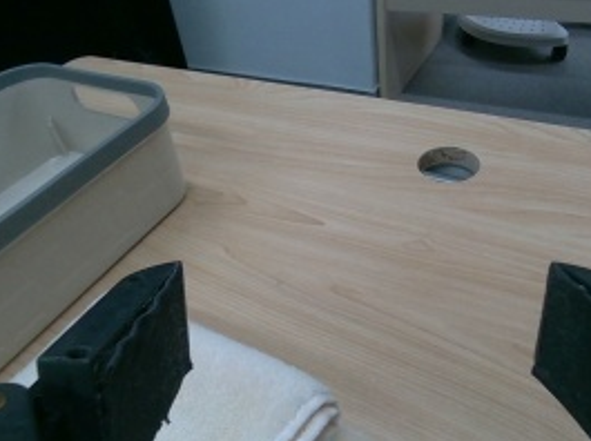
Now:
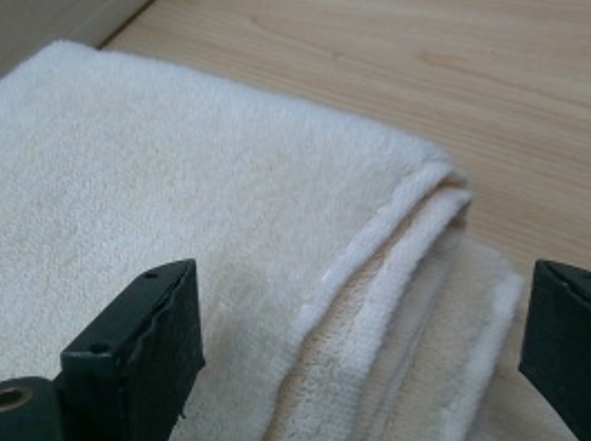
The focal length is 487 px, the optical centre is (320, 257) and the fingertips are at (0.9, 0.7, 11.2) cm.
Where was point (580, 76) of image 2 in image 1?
[425, 310]
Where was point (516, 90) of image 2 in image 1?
[387, 317]
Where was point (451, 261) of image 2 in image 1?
out of view
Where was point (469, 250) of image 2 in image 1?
[343, 433]
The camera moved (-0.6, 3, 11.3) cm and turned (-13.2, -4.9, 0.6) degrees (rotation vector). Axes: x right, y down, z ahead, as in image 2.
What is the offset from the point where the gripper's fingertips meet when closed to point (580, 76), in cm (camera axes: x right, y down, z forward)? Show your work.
In image 1: (425, 310)
Lens distortion: small
Without the rotation = (425, 310) rotated by (13.2, 4.9, -0.6) degrees = (470, 196)
Parallax in y = 196 - 76 = 120 px
Pixels from centre = 196 - 257 = -61 px
Depth = (focal length * move down - pixels from centre * move ahead) / parallax = (487 * 3 - (-61) * 11.3) / 120 = (1461 - (-689.3)) / 120 = 2150.3 / 120 = 17.9 cm
Right of the camera ~ 9.7 cm
Down from the camera ~ -6.7 cm
Offset = (right, down, depth) - fingertips = (9.7, -6.7, 17.9) - (0.9, 0.7, 11.2) = (8.8, -7.4, 6.7) cm
Between the fingers? no
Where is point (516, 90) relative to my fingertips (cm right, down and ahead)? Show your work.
In image 1: (387, 317)
Lens distortion: small
Without the rotation = (387, 317) rotated by (13.2, 4.9, -0.6) degrees = (430, 203)
Parallax in y = 203 - 90 = 113 px
Pixels from centre = 203 - 257 = -54 px
Depth = (focal length * move down - pixels from centre * move ahead) / parallax = (487 * 3 - (-54) * 11.3) / 113 = (1461 - (-610.2)) / 113 = 2071.2 / 113 = 18.3 cm
Right of the camera = (x - centre x) * depth / focal length = (516 - 320) * 18.3 / 487 = 7.4 cm
Down from the camera = (y - centre y) * depth / focal length = (90 - 257) * 18.3 / 487 = -6.3 cm
Offset = (right, down, depth) - fingertips = (7.4, -6.3, 18.3) - (0.9, 0.7, 11.2) = (6.5, -7.0, 7.1) cm
Between the fingers? no
